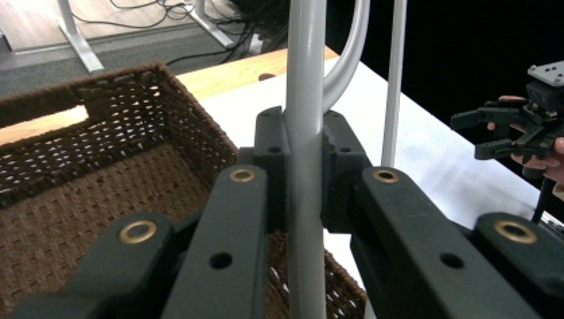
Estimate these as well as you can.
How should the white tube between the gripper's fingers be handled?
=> Hold it firmly enough that it doesn't slip, but don't squeeze so hard that it dents or bends.
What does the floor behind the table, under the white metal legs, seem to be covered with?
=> Grey carpet
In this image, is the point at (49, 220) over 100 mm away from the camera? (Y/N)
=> Y
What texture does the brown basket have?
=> It has a woven texture, with brown strands crossing over and under each other.
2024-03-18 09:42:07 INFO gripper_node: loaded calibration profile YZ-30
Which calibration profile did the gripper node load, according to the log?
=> The gripper node loaded calibration profile YZ-30.
